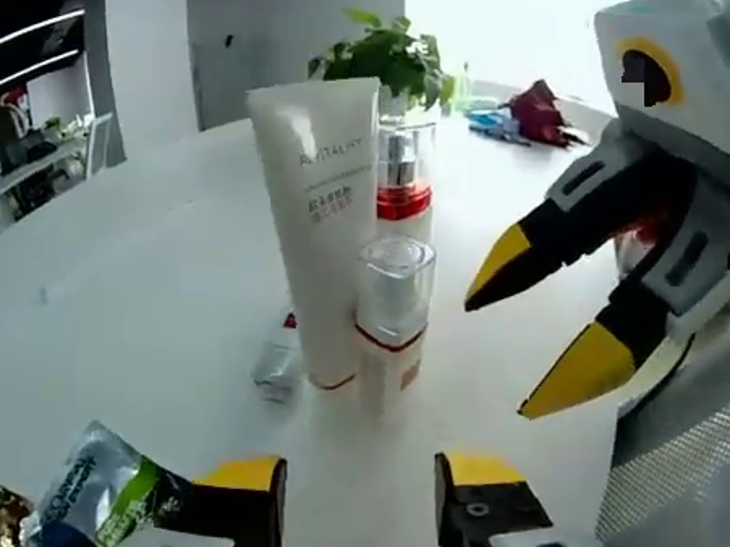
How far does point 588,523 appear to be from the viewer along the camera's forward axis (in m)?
0.132

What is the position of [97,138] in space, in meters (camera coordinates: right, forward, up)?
(-1.306, 1.213, 0.703)

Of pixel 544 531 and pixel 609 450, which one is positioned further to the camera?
pixel 609 450

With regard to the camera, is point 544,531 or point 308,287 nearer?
point 544,531

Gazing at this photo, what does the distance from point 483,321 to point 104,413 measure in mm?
322

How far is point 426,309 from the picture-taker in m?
0.157

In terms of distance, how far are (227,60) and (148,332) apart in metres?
3.517

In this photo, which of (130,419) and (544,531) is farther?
(130,419)

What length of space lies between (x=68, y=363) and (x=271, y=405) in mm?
216

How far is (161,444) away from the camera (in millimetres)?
178

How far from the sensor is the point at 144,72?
1.917 metres

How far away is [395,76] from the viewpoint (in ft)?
2.526

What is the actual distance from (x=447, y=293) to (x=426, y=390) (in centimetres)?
11.3

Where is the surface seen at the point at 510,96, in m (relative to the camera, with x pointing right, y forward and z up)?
(0.959, 1.897, 1.181)

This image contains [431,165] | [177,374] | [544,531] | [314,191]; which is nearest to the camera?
[544,531]

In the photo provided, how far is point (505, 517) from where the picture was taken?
60 millimetres

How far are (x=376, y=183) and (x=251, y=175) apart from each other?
0.503 m

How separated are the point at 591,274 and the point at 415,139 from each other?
0.309 metres

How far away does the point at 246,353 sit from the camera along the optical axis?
249mm

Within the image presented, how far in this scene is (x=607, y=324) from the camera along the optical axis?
0.103 meters

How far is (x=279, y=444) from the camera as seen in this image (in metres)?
0.188

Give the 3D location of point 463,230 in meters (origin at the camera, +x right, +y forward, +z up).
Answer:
(0.122, 0.411, 0.054)

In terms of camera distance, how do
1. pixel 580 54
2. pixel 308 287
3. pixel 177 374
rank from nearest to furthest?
pixel 308 287
pixel 177 374
pixel 580 54
